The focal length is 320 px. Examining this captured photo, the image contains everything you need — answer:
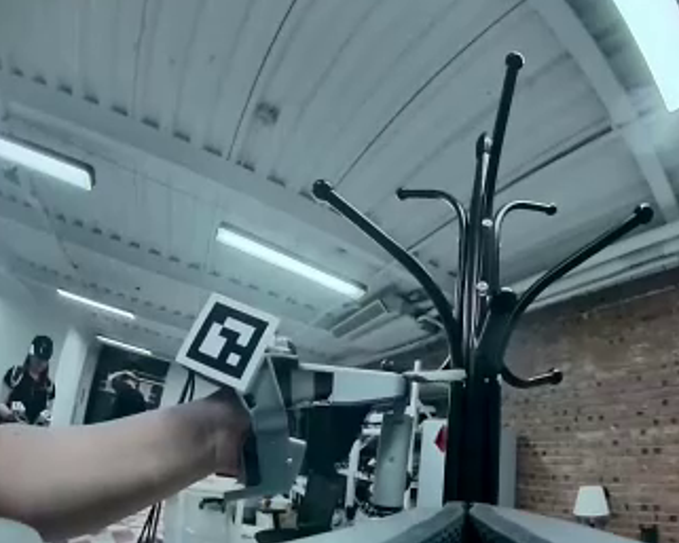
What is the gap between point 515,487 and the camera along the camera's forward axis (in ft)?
5.750

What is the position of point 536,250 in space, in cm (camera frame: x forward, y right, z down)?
(225.4, 153.4, -23.5)

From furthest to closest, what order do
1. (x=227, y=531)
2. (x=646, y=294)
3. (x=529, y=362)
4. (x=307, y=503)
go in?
1. (x=227, y=531)
2. (x=307, y=503)
3. (x=529, y=362)
4. (x=646, y=294)

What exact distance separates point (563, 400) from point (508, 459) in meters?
0.628

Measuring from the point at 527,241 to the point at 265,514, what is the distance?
4628mm

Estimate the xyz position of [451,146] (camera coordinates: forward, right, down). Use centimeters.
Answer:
(177.8, 59.7, -74.6)

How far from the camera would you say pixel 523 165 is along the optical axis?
1692 millimetres

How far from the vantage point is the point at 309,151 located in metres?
2.132

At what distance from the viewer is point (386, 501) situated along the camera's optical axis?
0.825 feet

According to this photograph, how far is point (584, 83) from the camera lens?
1.164 meters

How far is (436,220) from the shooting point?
92.17 inches

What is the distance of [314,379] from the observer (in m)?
0.271

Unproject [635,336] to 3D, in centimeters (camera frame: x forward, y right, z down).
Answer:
(142.7, 186.9, 34.4)

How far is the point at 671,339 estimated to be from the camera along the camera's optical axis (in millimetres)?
1192

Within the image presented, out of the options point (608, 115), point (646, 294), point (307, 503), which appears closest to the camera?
point (608, 115)

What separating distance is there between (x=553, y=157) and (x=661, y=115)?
25.08 inches

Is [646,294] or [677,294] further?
[646,294]

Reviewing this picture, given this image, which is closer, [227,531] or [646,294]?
[646,294]

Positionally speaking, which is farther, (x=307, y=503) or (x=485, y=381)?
(x=307, y=503)

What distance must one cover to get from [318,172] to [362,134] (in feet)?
1.533

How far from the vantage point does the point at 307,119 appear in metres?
1.930

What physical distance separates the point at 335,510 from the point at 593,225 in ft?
10.802

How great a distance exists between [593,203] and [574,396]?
4.538 ft
